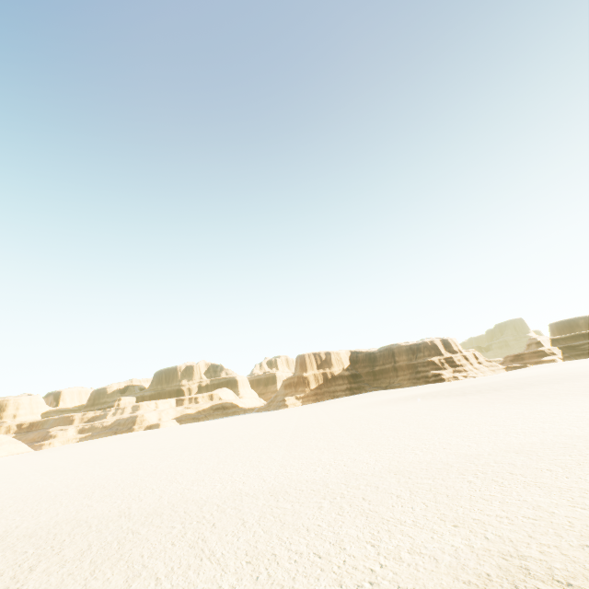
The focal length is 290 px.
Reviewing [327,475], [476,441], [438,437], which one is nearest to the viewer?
[327,475]

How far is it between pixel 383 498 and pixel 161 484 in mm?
10119

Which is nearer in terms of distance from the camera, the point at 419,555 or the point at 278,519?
the point at 419,555

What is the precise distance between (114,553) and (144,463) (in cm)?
1627

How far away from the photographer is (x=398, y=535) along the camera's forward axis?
525cm

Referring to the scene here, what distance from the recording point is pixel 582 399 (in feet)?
54.2

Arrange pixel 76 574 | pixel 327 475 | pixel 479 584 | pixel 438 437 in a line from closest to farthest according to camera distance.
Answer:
pixel 479 584 → pixel 76 574 → pixel 327 475 → pixel 438 437

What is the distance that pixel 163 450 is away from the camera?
87.5 feet

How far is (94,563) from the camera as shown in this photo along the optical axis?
20.0ft

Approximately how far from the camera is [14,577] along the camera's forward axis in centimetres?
608

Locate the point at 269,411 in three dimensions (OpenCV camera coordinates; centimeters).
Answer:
(-677, 3138, 7875)

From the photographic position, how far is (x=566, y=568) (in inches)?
148

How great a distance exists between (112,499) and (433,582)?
12.3 metres

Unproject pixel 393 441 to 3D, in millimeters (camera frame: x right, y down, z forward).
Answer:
(4585, 6803, 13648)

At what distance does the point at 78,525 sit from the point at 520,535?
11.4m

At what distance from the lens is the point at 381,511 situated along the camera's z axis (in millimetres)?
6348

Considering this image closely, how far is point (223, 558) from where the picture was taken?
17.9ft

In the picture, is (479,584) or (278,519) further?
(278,519)

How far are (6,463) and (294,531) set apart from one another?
2552 inches

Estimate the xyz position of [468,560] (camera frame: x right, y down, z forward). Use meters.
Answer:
(2.50, 3.81, 4.21)

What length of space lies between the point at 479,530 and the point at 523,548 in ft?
2.47

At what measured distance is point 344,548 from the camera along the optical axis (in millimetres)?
5082
